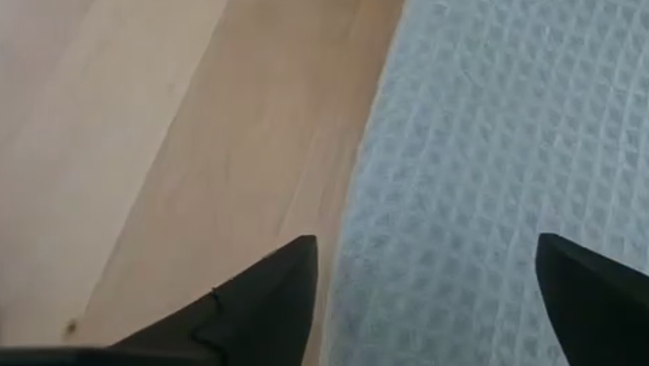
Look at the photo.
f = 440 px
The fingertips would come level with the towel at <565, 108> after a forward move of 4.6 cm.
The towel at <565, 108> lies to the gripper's right.
